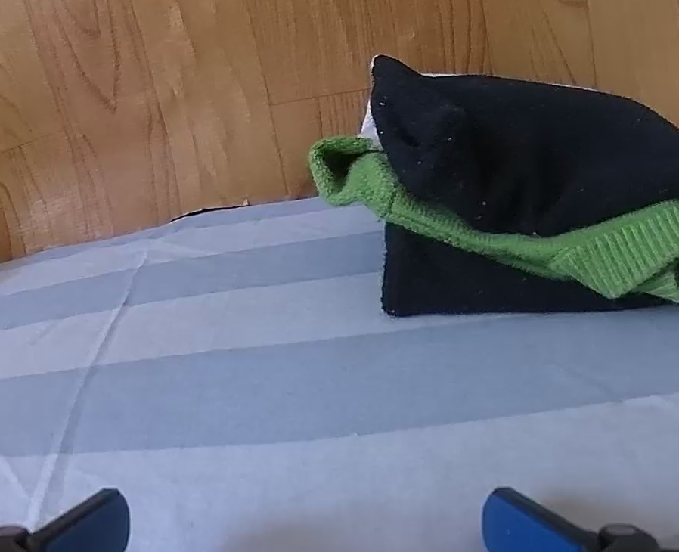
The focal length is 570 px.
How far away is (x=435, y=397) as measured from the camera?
193mm

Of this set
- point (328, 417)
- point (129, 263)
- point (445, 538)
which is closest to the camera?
point (445, 538)

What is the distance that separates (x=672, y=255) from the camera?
190 mm

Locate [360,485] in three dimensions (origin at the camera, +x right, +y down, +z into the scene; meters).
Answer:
(0.007, 0.063, 0.162)

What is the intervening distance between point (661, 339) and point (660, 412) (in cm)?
4.4

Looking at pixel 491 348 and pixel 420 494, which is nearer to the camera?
pixel 420 494

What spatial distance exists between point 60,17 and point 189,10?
0.344 ft

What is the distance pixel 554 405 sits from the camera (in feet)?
0.587

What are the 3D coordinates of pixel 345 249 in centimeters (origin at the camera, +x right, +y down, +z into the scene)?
(0.4, -1.5, 32.0)

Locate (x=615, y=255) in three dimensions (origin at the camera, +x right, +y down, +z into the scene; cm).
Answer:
(10.8, -1.1, 20.4)

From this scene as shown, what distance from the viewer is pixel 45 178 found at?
0.431 metres

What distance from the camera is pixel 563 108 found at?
0.233 meters

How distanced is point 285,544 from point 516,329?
0.128m

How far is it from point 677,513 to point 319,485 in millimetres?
110

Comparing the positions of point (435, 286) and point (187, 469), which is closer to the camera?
point (187, 469)

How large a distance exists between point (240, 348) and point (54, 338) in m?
0.120

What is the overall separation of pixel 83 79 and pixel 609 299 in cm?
40.0

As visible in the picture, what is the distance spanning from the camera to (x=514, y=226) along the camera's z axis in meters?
0.223

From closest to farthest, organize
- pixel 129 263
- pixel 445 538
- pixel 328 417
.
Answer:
pixel 445 538 → pixel 328 417 → pixel 129 263

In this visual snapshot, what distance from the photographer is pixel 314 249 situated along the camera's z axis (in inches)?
12.84

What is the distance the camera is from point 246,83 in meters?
0.409

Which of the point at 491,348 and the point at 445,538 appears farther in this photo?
the point at 491,348

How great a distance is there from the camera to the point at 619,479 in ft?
0.479
